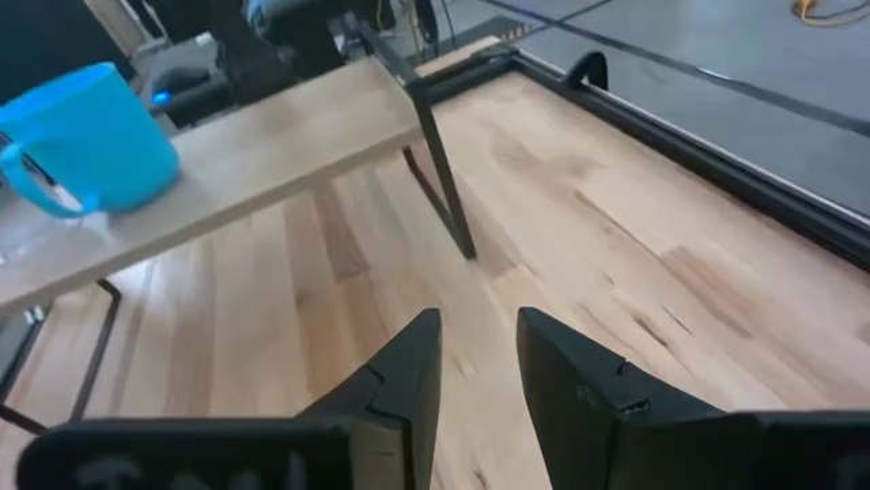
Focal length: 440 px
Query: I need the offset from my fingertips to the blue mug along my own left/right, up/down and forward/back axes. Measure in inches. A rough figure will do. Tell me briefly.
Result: 10 in left, 1 in up and 8 in forward from the fingertips.
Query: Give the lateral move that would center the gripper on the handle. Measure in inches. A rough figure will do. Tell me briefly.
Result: Best guess: 11 in left.
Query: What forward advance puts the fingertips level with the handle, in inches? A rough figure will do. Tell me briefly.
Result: It's 7 in.
